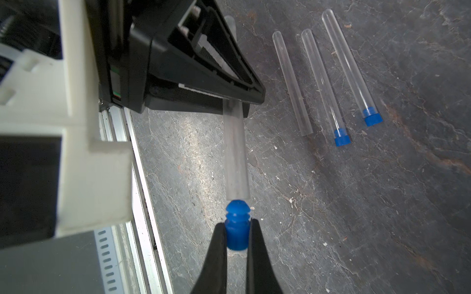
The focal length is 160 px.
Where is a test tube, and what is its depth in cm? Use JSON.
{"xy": [337, 126], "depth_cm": 21.5}
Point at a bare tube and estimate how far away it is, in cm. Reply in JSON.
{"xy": [287, 67], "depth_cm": 23.9}
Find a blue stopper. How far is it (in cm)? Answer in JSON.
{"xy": [238, 216], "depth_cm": 8.6}
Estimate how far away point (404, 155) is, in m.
0.204
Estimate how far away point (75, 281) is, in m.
0.299
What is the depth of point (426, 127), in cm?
20.1
